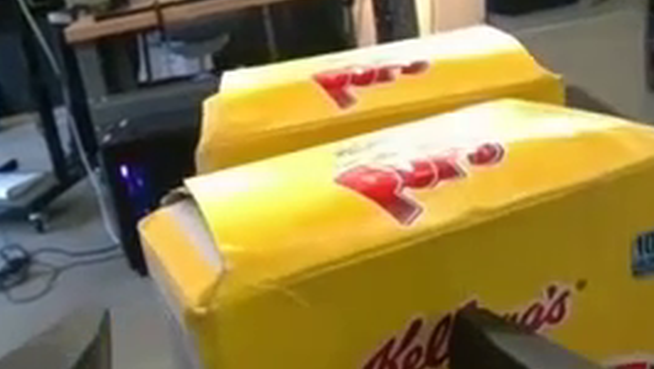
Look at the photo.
Q1. What distance separates the point at (271, 330) from the camera, in m? Answer in a sentence.
A1. I'd say 0.10 metres.

Q2. What distance separates the point at (45, 274) from the camera, in m? Answer in a sentence.
A2. I'd say 2.87 metres.

Q3. What distance separates the point at (6, 217) from the camera, in m? Answer in a sentence.
A3. I'd say 3.51 metres.

